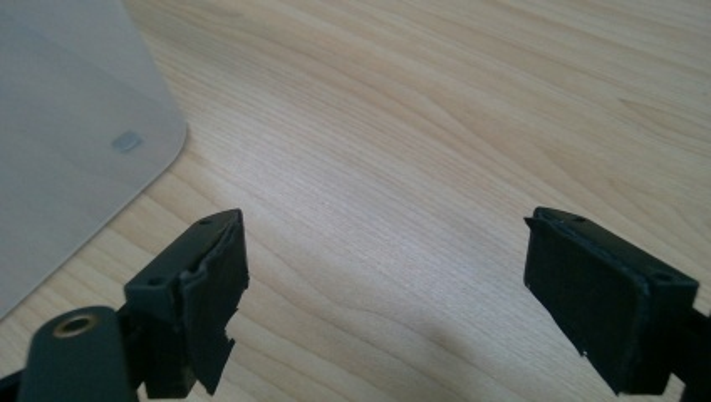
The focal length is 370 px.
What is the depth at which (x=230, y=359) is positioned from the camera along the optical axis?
125 mm

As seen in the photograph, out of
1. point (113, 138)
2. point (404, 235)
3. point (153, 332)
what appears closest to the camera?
point (153, 332)

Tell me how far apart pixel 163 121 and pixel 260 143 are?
0.05 m

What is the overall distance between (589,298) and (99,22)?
0.908 ft

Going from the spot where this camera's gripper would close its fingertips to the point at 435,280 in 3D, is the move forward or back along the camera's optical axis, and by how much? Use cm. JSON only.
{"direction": "forward", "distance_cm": 2.7}

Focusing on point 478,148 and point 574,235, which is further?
point 478,148

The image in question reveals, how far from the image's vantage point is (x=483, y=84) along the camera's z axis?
194mm

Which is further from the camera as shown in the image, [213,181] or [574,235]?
[213,181]

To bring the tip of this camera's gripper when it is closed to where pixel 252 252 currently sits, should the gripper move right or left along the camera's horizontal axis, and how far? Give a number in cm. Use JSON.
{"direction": "left", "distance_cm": 4.9}

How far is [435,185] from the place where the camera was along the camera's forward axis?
0.16m

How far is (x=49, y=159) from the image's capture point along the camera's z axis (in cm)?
16.5

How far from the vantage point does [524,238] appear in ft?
0.49

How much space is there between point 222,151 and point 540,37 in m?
0.19

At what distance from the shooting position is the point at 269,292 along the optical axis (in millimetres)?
137

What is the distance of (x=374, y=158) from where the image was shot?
0.17 metres

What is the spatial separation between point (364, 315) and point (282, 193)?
0.06 metres

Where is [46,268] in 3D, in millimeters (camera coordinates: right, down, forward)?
(-119, 26, 139)

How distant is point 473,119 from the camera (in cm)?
18.1

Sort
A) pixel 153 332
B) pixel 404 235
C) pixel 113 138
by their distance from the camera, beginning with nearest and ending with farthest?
pixel 153 332 → pixel 404 235 → pixel 113 138

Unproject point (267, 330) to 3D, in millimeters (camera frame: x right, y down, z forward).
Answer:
(-31, 46, 130)

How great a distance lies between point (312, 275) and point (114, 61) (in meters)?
0.17

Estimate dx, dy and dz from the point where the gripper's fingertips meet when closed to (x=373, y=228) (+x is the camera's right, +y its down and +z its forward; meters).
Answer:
(-0.001, 0.005, 0.038)

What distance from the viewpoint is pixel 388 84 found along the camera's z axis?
7.60 inches

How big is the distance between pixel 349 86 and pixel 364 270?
4.00 inches

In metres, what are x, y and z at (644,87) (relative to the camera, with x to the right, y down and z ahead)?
(0.156, -0.061, 0.194)

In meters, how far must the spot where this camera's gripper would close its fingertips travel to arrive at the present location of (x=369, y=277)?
0.04

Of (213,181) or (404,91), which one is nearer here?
(213,181)
